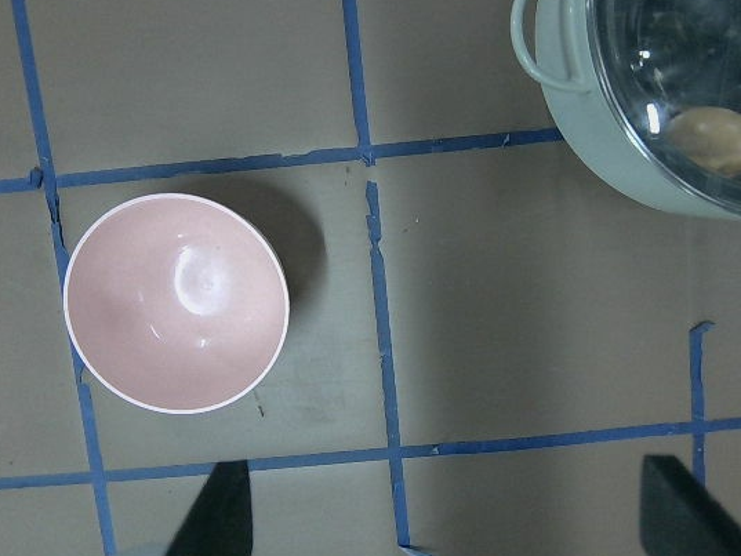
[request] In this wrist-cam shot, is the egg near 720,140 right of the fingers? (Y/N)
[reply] Y.
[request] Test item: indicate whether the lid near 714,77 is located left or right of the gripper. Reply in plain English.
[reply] The lid near 714,77 is positioned to the gripper's right.
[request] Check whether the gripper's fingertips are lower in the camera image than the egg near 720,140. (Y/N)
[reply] Y.
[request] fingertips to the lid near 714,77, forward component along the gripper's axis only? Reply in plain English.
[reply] Counting only the direction the gripper points, the lid near 714,77 is ahead of the jaw tips by 27.2 cm.
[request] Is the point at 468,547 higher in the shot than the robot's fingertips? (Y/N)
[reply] N.
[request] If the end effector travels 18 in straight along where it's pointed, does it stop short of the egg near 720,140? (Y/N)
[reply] N.
